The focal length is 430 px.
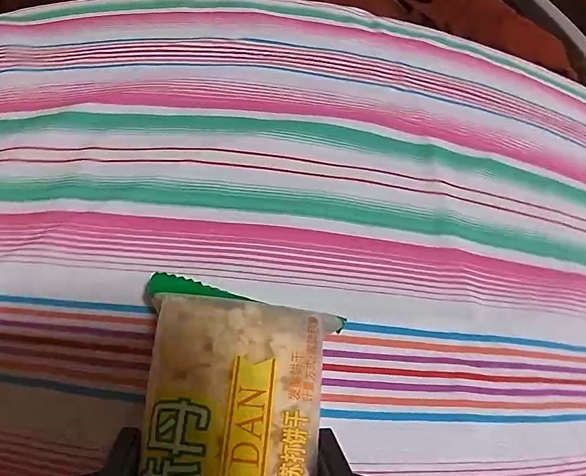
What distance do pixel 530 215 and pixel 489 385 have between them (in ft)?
0.312

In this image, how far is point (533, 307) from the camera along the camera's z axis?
0.158 metres

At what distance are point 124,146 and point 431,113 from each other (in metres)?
0.155

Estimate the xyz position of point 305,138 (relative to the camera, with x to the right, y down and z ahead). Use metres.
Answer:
(0.006, -0.044, 0.190)

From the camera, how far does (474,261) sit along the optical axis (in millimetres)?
165

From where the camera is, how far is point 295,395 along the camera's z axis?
0.103 meters

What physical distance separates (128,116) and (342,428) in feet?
0.525

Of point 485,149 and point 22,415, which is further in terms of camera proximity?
point 485,149

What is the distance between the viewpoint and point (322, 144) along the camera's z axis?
0.190 meters

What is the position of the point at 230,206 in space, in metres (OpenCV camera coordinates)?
(-0.023, -0.012, 0.162)

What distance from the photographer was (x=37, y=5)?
0.853ft

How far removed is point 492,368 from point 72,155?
18.8cm

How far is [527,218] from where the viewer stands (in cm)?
18.7

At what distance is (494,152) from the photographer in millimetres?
211

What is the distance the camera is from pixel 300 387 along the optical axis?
0.344ft

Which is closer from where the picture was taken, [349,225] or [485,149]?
[349,225]

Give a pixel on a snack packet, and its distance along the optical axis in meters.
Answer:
[228, 466], 0.091 meters

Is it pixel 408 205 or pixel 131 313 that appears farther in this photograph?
pixel 408 205

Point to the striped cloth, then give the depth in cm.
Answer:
(305, 184), 17.4 cm
